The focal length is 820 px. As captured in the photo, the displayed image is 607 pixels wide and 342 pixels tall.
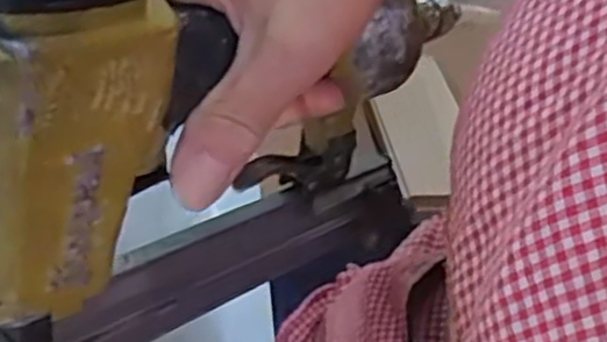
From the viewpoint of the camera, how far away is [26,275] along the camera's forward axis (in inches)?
8.24

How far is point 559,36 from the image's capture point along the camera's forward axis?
0.23 m

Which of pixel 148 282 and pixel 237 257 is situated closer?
pixel 148 282

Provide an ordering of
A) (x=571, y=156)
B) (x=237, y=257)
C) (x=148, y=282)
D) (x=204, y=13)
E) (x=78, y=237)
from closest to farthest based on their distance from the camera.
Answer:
(x=571, y=156), (x=78, y=237), (x=204, y=13), (x=148, y=282), (x=237, y=257)

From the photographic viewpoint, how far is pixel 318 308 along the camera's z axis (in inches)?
18.74

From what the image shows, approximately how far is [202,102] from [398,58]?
93 mm

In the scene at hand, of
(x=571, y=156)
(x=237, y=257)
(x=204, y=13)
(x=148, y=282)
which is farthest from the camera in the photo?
(x=237, y=257)

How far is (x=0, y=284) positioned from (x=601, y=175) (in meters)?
0.14

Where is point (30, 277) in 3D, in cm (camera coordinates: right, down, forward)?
(-7.1, 2.8, 21.1)

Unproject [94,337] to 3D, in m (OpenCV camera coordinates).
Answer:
(-0.070, 0.056, 0.272)

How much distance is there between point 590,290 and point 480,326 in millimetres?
34

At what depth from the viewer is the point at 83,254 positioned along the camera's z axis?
0.22m

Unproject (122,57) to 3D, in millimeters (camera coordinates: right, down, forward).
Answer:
(-44, -28, 196)

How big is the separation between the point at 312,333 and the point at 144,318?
0.19 metres

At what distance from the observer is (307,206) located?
34.8 centimetres

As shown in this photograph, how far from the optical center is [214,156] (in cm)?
24.7

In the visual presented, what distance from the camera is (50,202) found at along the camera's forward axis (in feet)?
0.66

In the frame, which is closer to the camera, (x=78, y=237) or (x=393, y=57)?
(x=78, y=237)

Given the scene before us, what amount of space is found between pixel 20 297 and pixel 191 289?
0.323 feet

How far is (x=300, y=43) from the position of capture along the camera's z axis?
0.787ft

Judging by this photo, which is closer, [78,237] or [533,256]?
[533,256]

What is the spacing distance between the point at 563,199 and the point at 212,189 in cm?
10.9

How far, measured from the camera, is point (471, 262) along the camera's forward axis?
0.21 metres
